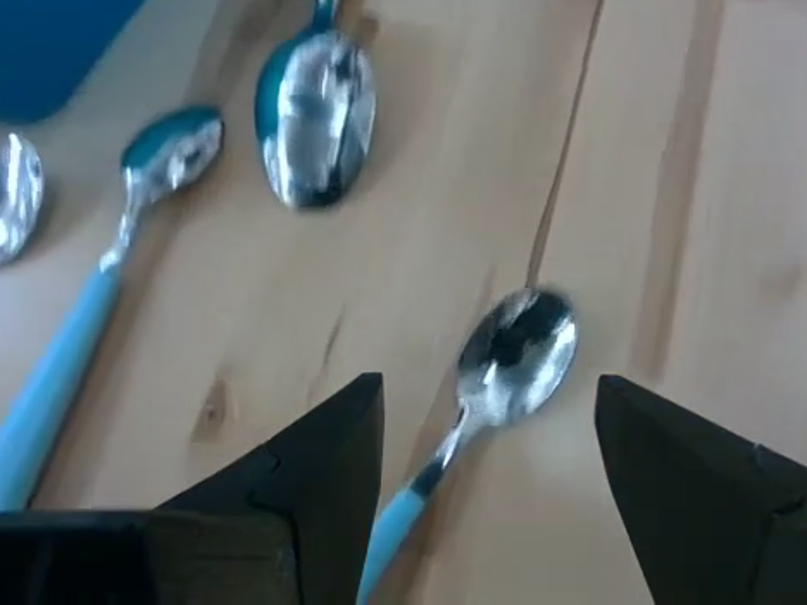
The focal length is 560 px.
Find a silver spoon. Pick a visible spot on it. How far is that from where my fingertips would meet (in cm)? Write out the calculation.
Where the fingertips would meet: pixel (493, 397), depth ≈ 11.0 cm
Silver spoon: pixel (316, 87), depth ≈ 18.7 cm
Forward = object depth − fingertip depth = 18.7 − 11.0 = 7.7 cm
Right of the fingertips ≈ -5.2 cm
Down from the fingertips ≈ -9.0 cm
Straight-line distance = √(forward² + right² + down²) = √(7.7² + (-5.2)² + (-9.0)²) = 12.9 cm
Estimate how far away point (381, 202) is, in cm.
18.6
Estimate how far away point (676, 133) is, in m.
0.19
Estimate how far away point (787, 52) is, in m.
0.20
